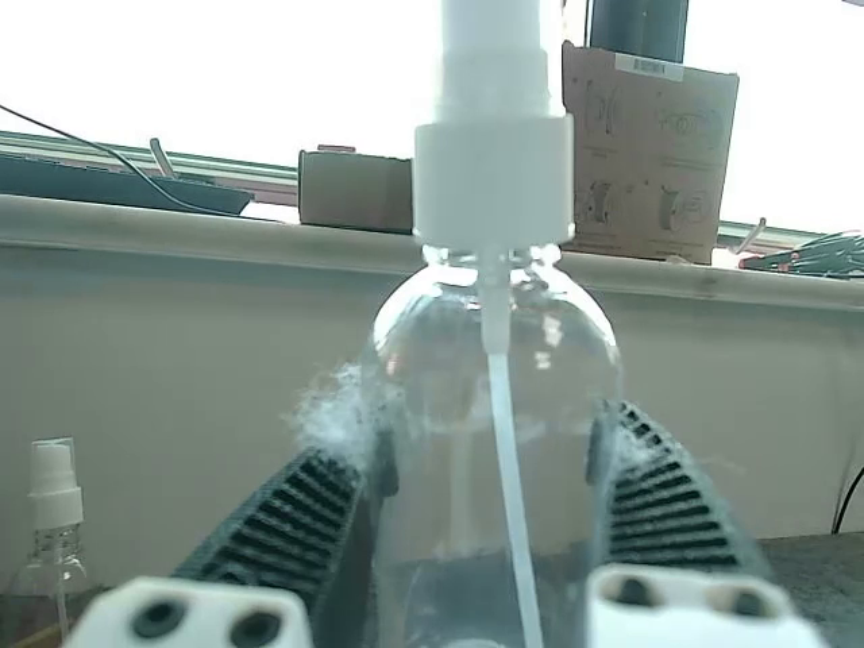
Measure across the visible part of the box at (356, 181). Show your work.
Actual size ≈ 5.0 cm
Opposite edges: (352, 227), (359, 154)
Size in pixels = √((359 − 352)² + (227 − 154)²) = 73 px
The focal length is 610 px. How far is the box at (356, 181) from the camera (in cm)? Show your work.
Distance from the camera = focal length × actual size / size in pixels = 610 × 5.0 / 73 = 41.8 cm
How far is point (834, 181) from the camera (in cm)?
89.1
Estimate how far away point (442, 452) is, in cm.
10.3
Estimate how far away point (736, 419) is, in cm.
57.8
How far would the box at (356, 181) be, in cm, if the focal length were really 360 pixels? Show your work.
Distance from the camera = focal length × actual size / size in pixels = 360 × 5.0 / 73 = 24.7 cm
